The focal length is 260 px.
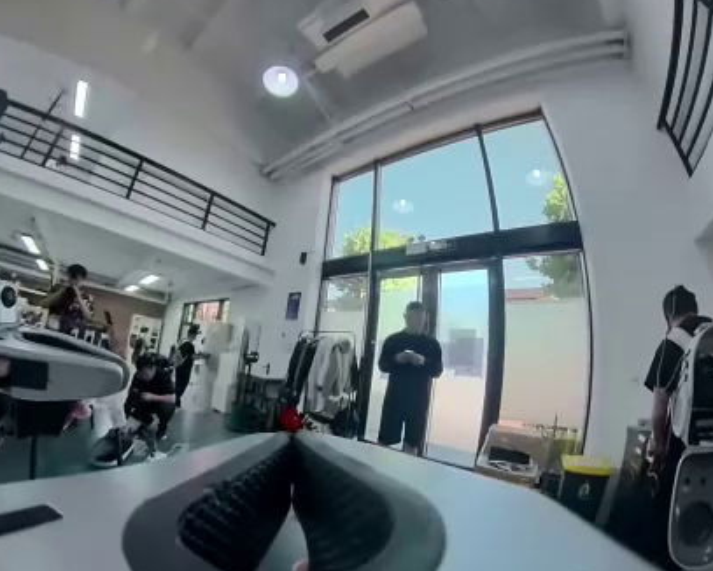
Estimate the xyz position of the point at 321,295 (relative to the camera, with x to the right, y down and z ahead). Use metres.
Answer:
(-0.723, 0.202, 5.535)

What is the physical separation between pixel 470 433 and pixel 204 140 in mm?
7822

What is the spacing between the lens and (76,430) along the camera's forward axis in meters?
1.83

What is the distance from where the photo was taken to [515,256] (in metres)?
3.74

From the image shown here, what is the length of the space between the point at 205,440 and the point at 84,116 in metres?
7.55

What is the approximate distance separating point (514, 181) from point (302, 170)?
4.78 meters

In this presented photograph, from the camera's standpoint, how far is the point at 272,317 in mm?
5744

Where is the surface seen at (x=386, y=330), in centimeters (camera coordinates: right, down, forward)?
(52.6, 76.5, 460.6)

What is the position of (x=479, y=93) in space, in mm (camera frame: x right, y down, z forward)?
(2352, -3427, 4261)

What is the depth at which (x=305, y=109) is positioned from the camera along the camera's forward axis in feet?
19.34

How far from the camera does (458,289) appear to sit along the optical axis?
13.486 feet

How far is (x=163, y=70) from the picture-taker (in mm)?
3955

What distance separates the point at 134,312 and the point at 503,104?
12.05 m

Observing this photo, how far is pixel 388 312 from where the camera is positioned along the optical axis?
4.68 m

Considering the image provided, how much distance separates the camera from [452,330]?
3982 millimetres

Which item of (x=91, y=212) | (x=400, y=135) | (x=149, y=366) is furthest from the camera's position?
(x=400, y=135)

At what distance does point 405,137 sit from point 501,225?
2.56m

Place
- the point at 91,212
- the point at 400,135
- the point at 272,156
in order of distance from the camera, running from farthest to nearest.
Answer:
the point at 272,156
the point at 400,135
the point at 91,212

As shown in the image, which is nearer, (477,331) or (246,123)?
(477,331)

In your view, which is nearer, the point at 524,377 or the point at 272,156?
the point at 524,377

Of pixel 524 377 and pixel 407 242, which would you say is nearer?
pixel 524 377

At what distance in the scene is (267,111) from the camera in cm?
585.2

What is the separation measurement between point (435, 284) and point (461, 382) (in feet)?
5.08
